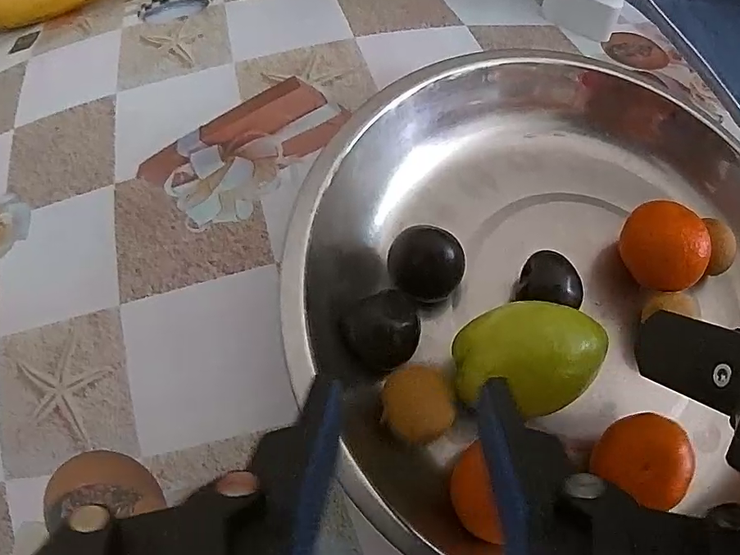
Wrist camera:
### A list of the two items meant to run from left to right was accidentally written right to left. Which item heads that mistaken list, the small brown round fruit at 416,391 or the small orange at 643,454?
the small orange

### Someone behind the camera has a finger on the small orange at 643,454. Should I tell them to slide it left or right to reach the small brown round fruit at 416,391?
left

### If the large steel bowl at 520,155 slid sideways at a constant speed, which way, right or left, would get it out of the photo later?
left

